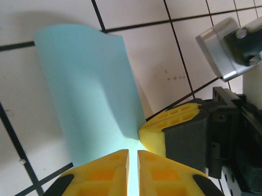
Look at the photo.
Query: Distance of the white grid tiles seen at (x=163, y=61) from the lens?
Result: About 7.7 inches.
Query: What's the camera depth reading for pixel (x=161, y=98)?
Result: About 7.5 inches.
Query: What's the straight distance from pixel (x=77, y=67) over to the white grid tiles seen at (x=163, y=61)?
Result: About 4.2 inches.
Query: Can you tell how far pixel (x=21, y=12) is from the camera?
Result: About 4.7 inches.
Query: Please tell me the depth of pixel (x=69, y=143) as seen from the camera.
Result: About 5.2 inches.
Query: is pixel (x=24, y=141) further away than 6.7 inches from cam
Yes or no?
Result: No.
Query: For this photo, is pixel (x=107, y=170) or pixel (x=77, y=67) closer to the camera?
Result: Pixel (x=107, y=170).
